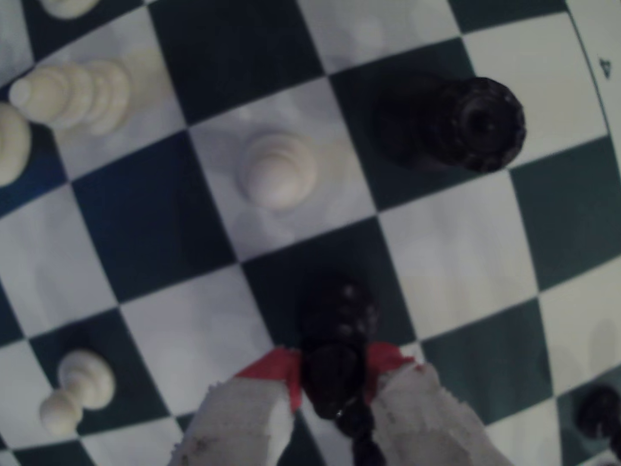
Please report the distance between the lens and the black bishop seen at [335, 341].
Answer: 4.4 in
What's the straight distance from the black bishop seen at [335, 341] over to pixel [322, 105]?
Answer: 2.2 in
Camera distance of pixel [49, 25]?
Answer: 4.8 in
